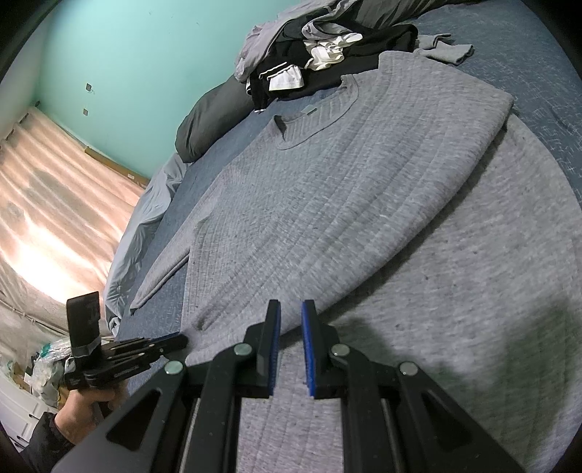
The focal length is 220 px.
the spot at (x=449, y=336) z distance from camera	9.3 centimetres
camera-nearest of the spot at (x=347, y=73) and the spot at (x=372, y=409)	the spot at (x=372, y=409)
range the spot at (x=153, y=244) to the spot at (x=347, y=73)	97.0 centimetres
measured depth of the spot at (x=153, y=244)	88.3 centimetres
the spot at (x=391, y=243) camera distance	13.4 centimetres
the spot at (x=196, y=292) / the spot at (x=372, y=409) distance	32.0 centimetres
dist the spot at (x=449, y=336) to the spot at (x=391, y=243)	6.9 centimetres
